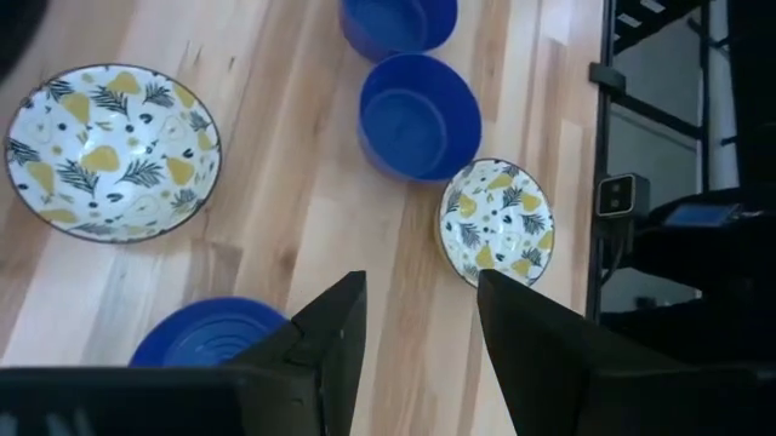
- To centre the patterned cream-white ceramic bowl at (114, 143) in the next shot, should the wrist yaw right or left?
= left
- If you cut the picture in two and binned the half without the patterned cream-white ceramic bowl at (114, 143), which half, right or left, did you bin?
= right
